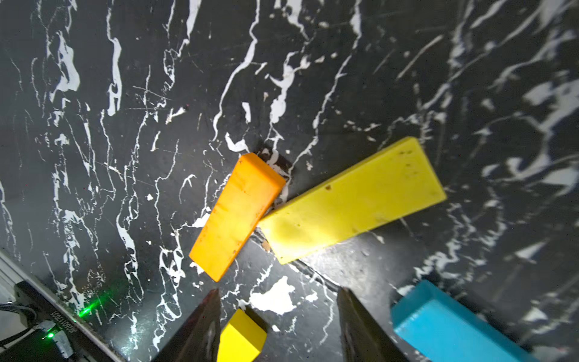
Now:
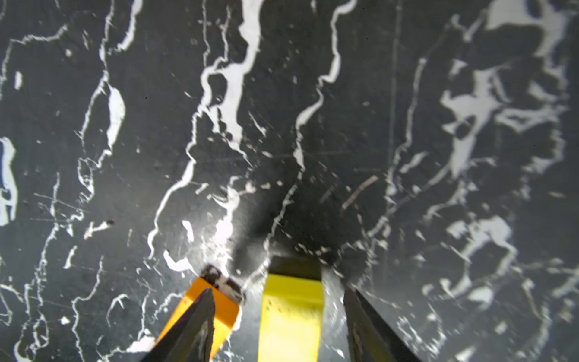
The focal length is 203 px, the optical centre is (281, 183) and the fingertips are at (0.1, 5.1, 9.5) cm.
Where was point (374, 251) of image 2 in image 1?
[429, 125]
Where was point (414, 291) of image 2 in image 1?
[472, 172]
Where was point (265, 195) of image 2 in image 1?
[318, 70]
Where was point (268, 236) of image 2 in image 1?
[318, 113]
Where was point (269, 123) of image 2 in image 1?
out of view
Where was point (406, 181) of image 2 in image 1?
[478, 37]
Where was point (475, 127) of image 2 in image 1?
out of view
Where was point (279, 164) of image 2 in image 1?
[335, 34]
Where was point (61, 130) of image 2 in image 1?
[153, 25]
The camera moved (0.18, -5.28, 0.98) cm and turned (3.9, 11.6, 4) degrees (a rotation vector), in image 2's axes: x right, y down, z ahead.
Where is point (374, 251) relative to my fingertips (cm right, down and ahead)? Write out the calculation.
In image 1: (429, 125)
Lens distortion: small
With the camera's turn undone = (429, 125) rotated by (-3.9, -11.6, -4) degrees = (368, 138)
Parallax in y = 138 - 251 = -113 px
Pixels from centre = 138 - 183 = -45 px
Depth = (focal length * move down - pixels from centre * move ahead) / parallax = (203 * (-5.28) - (-45) * 0.98) / (-113) = (-1071.84 - (-44.1)) / (-113) = -1027.74 / (-113) = 9.1 cm
Right of the camera ~ 4.2 cm
Down from the camera ~ 2.8 cm
Offset = (right, down, depth) - fingertips = (4.2, 2.8, 9.1) - (0.1, 5.1, 9.5) = (4.1, -2.3, -0.4) cm
Between the fingers? no
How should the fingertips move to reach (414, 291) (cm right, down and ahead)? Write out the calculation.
In image 1: (472, 172)
Lens distortion: small
With the camera's turn undone = (472, 172) rotated by (-3.9, -11.6, -4) degrees = (405, 176)
Parallax in y = 176 - 291 = -115 px
Pixels from centre = 176 - 183 = -7 px
Depth = (focal length * move down - pixels from centre * move ahead) / parallax = (203 * (-5.28) - (-7) * 0.98) / (-115) = (-1071.84 - (-6.86)) / (-115) = -1064.98 / (-115) = 9.3 cm
Right of the camera ~ 6.2 cm
Down from the camera ~ 4.6 cm
Offset = (right, down, depth) - fingertips = (6.2, 4.6, 9.3) - (0.1, 5.1, 9.5) = (6.1, -0.5, -0.2) cm
Between the fingers? no
